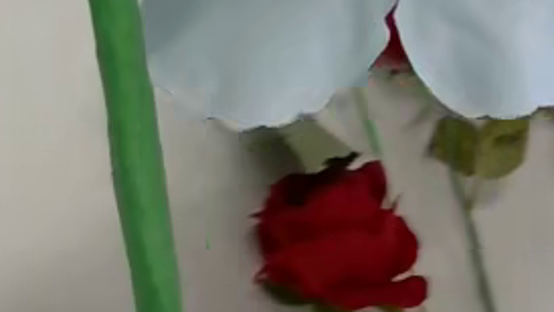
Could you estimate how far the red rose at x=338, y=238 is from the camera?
14.0 inches
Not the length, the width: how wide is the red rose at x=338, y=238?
3.0 inches
